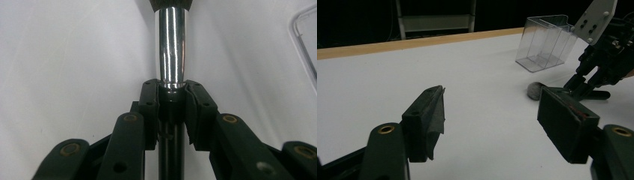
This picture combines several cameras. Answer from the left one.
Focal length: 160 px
- camera depth of the shiny metal ferrule at (171, 45): 9cm
- depth at point (231, 17): 11cm
- point (295, 17) camera depth: 11cm
- point (108, 70) range from camera: 11cm
- depth to point (47, 42): 11cm
